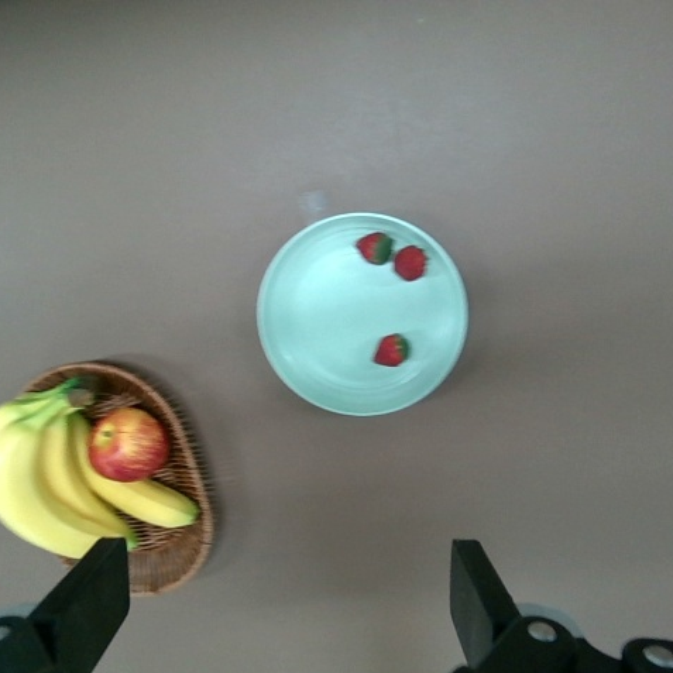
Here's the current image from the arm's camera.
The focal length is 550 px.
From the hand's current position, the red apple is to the left.
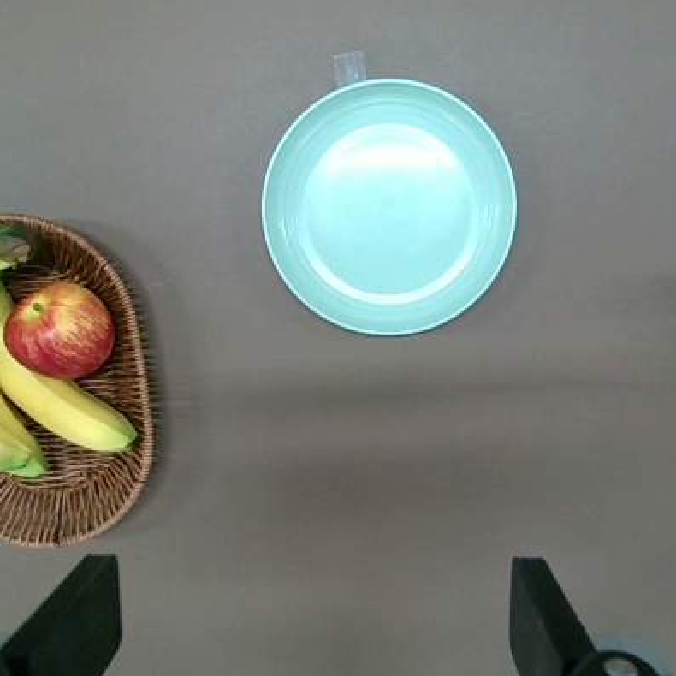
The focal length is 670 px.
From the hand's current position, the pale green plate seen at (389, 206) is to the right.
